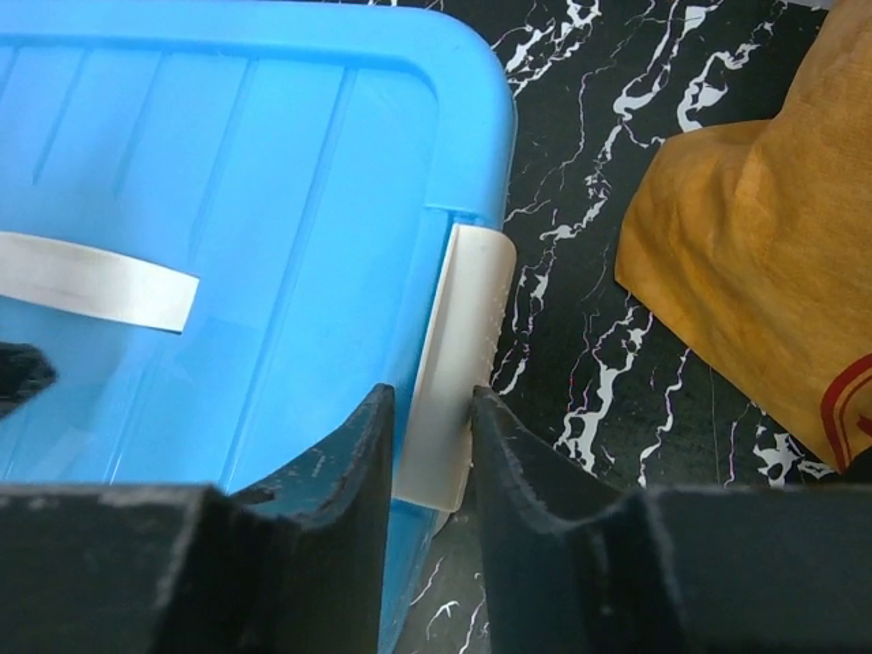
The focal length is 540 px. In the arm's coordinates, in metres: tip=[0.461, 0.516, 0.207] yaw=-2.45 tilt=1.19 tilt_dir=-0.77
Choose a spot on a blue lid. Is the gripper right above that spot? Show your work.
Blue lid: pixel (286, 153)
Going straight down, the gripper lands at: (435, 402)
Error right in the picture ≈ -0.052 m
Error up in the picture ≈ 0.089 m
Picture right, in the arm's axes = (cos(yaw), sin(yaw)) = (cos(-2.45), sin(-2.45)) = (-0.770, -0.638)
Picture up, in the arm's axes = (-sin(yaw), cos(yaw)) = (0.638, -0.770)
Move = error right × picture right + error up × picture up = -0.052 × (-0.770, -0.638) + 0.089 × (0.638, -0.770) = (0.097, -0.035) m
New position = tip + move = (0.461, 0.516) + (0.097, -0.035) = (0.558, 0.481) m
Length of the move = √(0.097² + (-0.035)²) = 0.103 m
Lined up (within 0.02 m)? 0.103 ≥ 0.02, so no
